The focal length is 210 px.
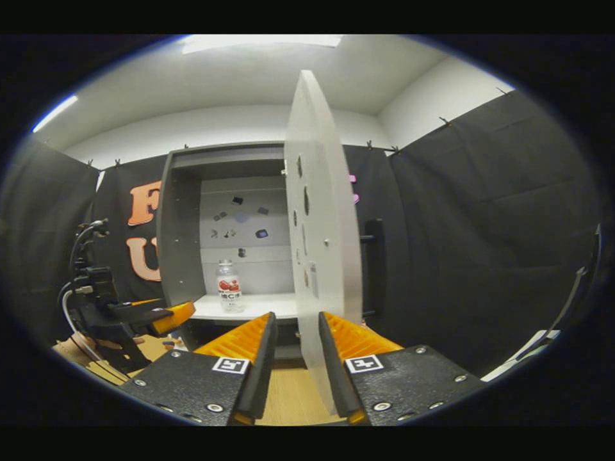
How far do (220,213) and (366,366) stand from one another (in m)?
0.829

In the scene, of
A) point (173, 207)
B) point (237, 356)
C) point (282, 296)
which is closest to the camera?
point (237, 356)

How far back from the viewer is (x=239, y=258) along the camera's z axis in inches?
30.59

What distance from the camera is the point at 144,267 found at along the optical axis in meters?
0.816

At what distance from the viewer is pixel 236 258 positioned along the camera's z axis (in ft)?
2.541

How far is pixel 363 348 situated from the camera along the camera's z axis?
0.270ft

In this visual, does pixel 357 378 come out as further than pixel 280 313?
No

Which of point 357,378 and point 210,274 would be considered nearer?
point 357,378

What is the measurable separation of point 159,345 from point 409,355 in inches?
38.78

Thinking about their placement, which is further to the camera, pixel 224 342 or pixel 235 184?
pixel 235 184

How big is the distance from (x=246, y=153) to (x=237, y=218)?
0.320 m

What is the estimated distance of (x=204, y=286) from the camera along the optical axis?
2.342 ft

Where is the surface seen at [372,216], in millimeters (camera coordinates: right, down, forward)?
(368, -93, 1114)

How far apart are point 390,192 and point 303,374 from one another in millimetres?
1152

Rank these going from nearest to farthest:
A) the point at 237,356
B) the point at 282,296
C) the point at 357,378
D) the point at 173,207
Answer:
the point at 357,378 < the point at 237,356 < the point at 173,207 < the point at 282,296

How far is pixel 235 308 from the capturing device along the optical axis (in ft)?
1.707

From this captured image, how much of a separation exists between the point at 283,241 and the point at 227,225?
24.1 centimetres

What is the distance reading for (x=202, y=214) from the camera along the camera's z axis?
2.480ft

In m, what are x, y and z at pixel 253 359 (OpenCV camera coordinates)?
(-0.024, 0.067, 0.074)

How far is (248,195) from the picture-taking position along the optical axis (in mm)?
827

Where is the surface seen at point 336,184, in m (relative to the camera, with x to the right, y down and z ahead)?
(0.020, -0.035, 0.135)

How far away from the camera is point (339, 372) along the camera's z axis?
0.205 feet

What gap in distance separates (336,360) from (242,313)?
0.532m
